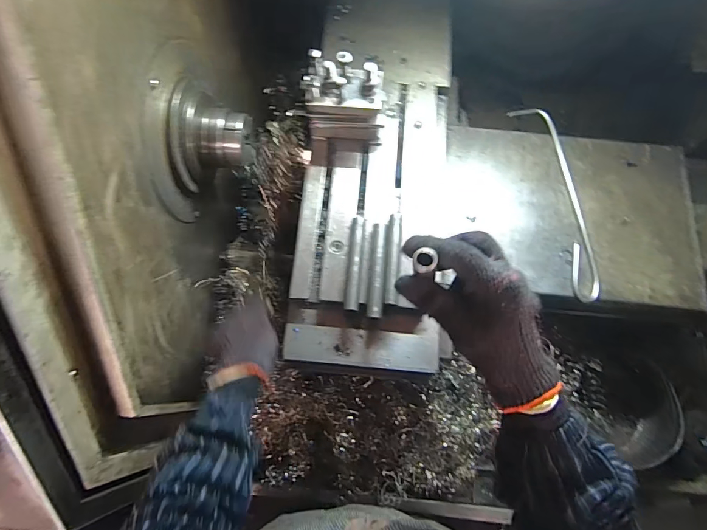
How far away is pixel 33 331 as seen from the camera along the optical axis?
293mm

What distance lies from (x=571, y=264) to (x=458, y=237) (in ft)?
1.262

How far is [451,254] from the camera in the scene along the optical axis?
1.056 ft

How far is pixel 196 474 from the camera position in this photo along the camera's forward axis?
1.288 feet

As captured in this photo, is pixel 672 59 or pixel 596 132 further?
pixel 596 132

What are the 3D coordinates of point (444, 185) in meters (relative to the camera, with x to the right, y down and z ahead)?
(0.145, -0.127, 0.647)

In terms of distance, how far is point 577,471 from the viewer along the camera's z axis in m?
0.316

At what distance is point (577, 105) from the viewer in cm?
100.1

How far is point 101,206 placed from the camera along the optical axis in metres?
0.382

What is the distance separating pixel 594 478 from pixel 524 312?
0.464 ft

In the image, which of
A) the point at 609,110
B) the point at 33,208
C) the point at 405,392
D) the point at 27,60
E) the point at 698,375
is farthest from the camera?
the point at 609,110

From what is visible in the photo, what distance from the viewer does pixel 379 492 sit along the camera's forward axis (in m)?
0.587

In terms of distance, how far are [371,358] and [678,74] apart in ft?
2.794

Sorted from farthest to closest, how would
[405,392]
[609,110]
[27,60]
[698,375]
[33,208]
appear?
[609,110]
[698,375]
[405,392]
[33,208]
[27,60]

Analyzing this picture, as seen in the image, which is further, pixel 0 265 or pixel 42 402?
pixel 42 402

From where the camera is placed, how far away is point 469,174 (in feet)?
2.225

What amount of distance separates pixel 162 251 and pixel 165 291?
0.172 feet

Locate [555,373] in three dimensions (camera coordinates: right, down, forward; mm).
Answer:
(162, 87, 325)

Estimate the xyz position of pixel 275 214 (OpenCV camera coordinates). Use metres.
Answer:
(-0.132, -0.086, 0.684)

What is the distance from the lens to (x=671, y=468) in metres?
0.737

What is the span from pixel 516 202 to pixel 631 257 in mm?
195

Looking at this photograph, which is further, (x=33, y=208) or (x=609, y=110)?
(x=609, y=110)

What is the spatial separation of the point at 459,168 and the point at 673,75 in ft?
1.770
